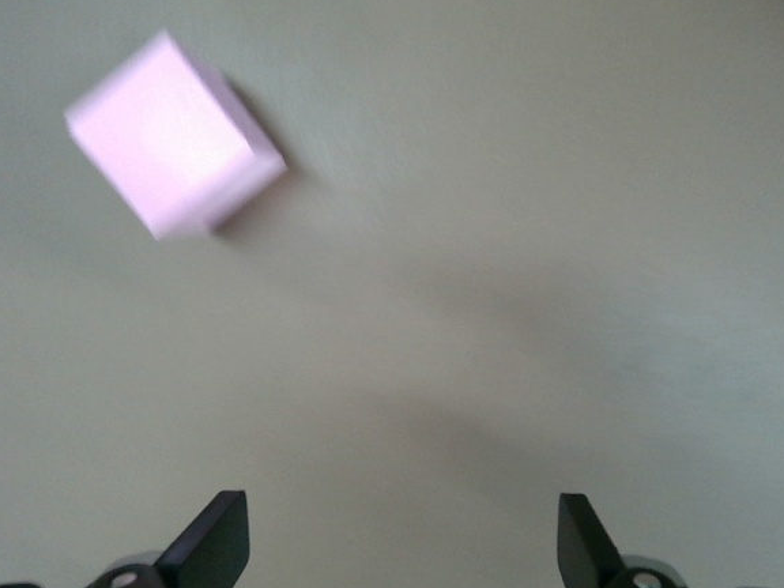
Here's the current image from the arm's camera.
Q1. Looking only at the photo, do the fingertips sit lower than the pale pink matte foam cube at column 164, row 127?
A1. yes

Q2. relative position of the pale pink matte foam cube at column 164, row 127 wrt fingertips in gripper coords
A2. left: 11.3 cm; up: 14.5 cm; forward: 8.7 cm

